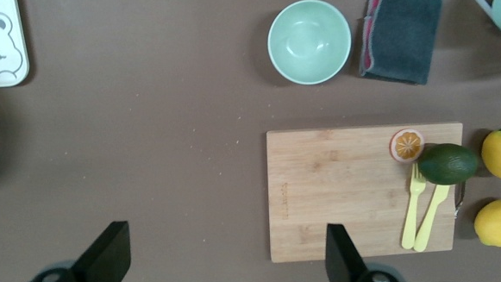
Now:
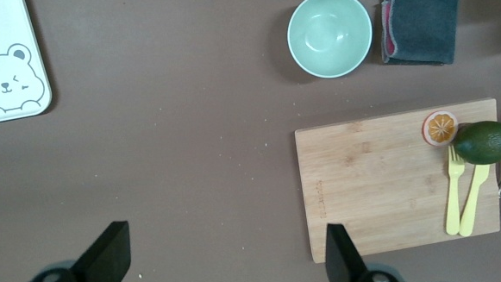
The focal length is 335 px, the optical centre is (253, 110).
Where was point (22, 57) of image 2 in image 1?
[3, 27]
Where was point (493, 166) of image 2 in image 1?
[453, 187]
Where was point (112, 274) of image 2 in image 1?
on the gripper
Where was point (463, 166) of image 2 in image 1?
[424, 185]
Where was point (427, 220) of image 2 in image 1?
[384, 232]
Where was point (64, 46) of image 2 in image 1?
[47, 21]
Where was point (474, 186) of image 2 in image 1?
[433, 205]
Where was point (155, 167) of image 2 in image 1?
[126, 152]
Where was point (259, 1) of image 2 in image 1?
[246, 0]
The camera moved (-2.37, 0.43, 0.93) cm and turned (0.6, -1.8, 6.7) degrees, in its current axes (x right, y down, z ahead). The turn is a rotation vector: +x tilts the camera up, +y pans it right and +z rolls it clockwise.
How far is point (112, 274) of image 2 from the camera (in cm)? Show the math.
Same point in image 1: it moves with the camera, so can't triangulate
Depth: about 13.2 cm
